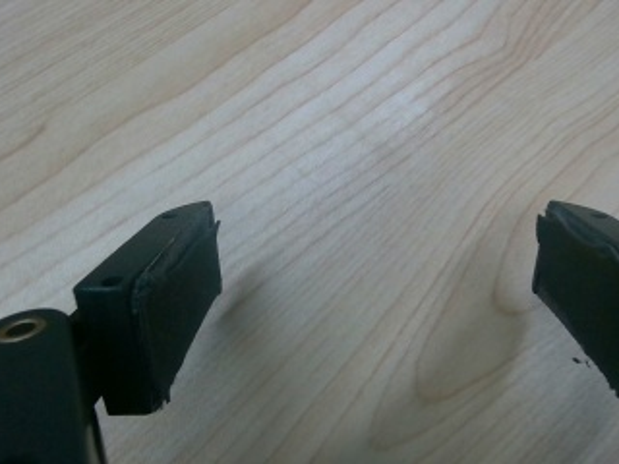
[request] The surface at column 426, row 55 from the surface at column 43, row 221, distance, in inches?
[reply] 5.0 inches
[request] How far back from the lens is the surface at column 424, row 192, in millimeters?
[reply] 118 millimeters
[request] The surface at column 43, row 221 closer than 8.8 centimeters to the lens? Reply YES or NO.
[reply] NO
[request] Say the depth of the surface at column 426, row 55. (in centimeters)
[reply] 13.4 centimeters
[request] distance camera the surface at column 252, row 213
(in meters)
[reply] 0.120 meters
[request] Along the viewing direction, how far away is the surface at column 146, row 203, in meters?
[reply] 0.124 meters
